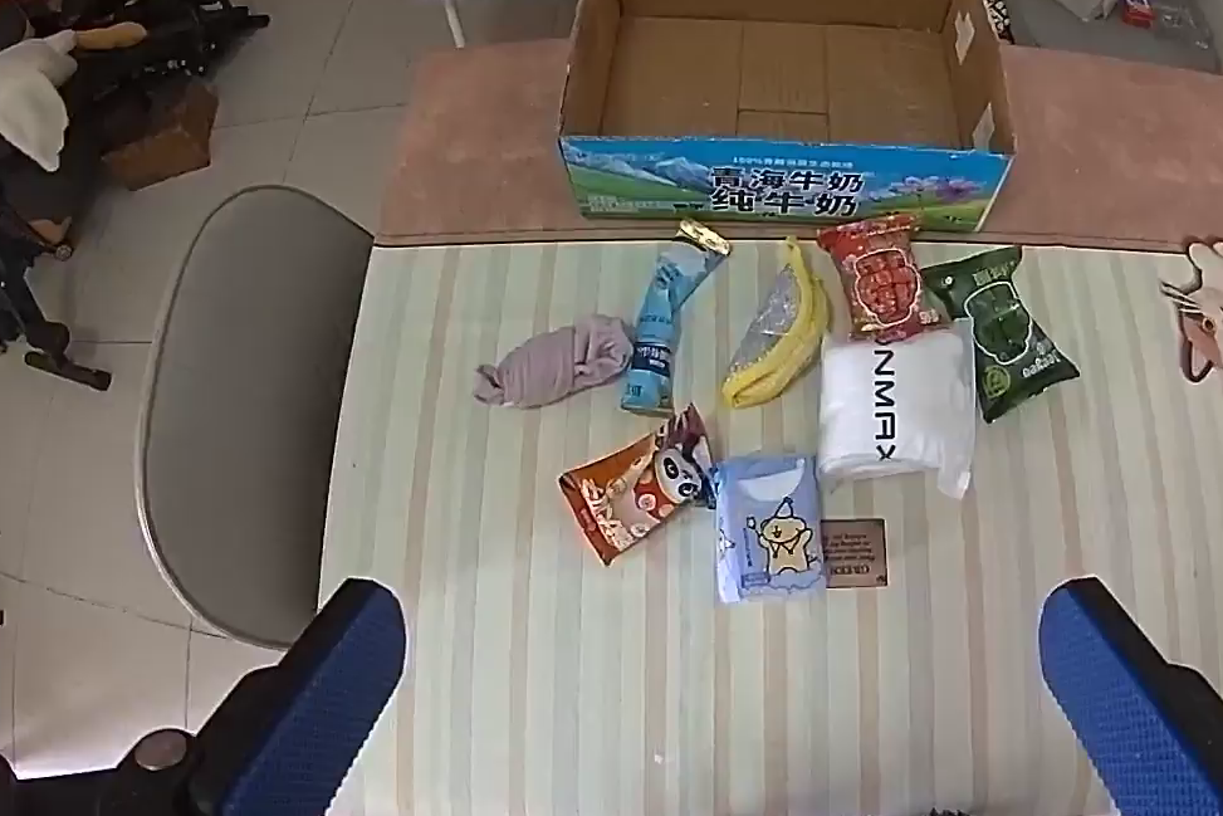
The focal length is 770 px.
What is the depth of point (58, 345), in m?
1.22
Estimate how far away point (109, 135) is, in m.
1.46
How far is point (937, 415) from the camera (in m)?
0.51
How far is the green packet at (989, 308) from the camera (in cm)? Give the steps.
Actual size ~ 11.6 cm
Opposite edges: (966, 258), (1031, 396)
Apparent size = sqrt((1031 - 966)**2 + (396 - 258)**2) = 153 px
Depth = focal length * actual size / apparent size = 770 * 11.6 / 153 = 58.4 cm
